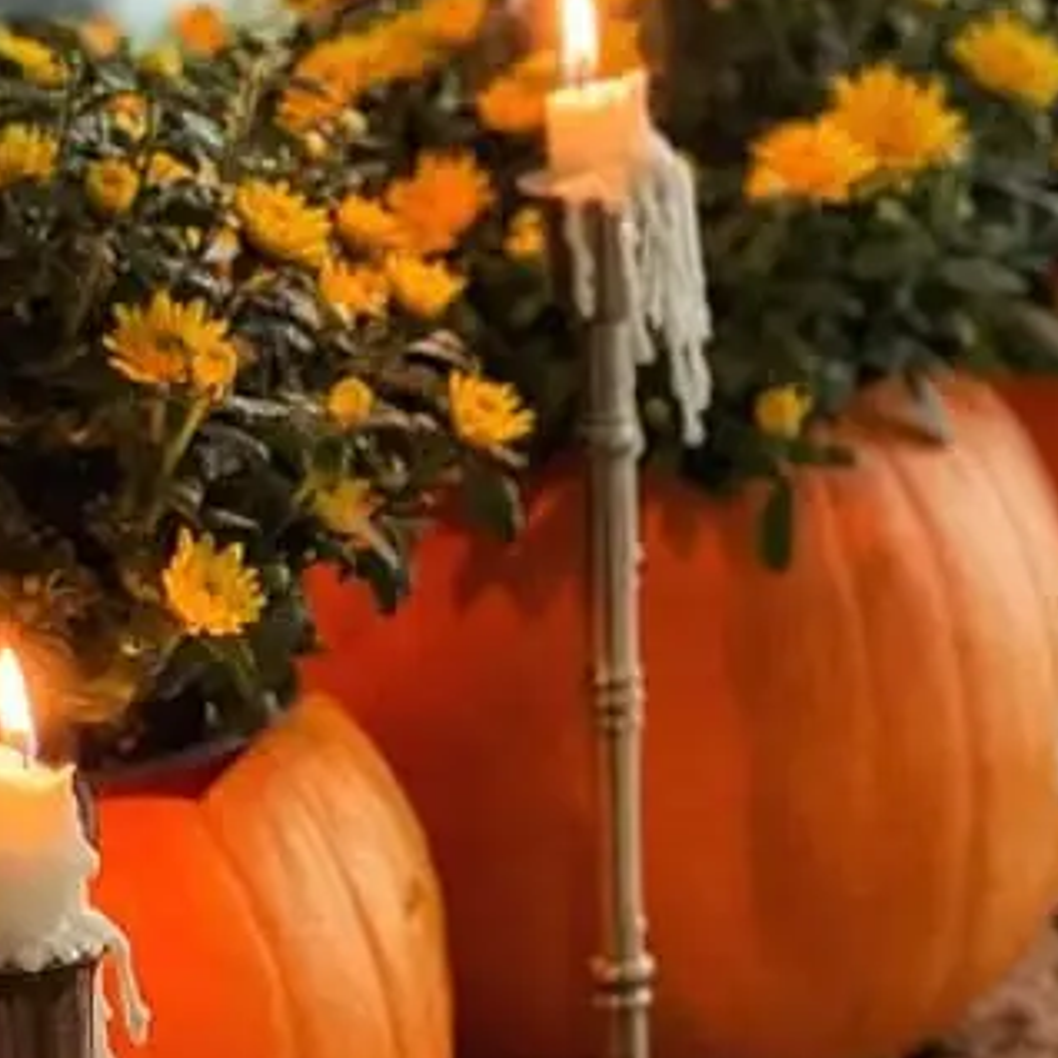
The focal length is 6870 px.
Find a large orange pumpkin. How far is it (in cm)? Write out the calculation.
Position in the image: (750, 763)
Opposite edges: (450, 903), (1056, 617)
Apparent span = √((1056 - 450)² + (903 - 617)²) = 670 px
True span ≈ 18.9 cm
Distance from the camera = focal length · true span / apparent span = 6870 · 18.9 / 670 = 193.8 cm
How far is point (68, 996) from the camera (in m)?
1.544
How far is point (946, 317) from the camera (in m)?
1.993
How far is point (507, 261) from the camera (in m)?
1.895
